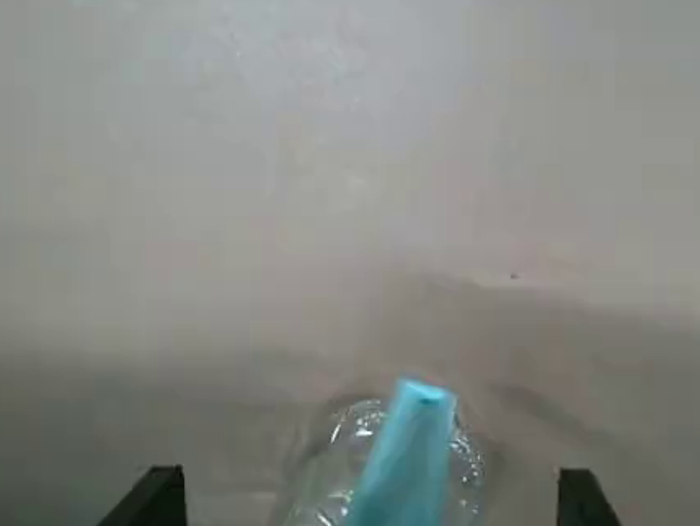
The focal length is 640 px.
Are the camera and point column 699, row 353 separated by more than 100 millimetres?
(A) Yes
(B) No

A

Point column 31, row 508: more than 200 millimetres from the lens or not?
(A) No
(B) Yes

B

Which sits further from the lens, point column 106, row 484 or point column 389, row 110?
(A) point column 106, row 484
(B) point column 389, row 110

A

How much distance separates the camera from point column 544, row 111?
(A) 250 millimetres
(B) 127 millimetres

A

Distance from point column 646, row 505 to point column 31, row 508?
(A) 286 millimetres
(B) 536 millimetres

A

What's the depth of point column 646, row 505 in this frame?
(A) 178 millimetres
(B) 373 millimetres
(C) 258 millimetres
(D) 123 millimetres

C

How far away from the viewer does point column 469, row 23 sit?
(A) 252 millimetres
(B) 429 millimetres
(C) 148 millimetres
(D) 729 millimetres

A

